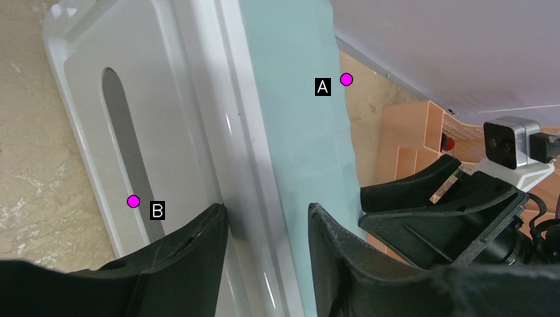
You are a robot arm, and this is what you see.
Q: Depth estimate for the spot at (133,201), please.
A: The depth is 21.7 cm.
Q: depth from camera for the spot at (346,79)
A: It's roughly 49.8 cm from the lens.
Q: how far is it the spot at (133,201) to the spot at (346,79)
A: 39.5 cm or so.
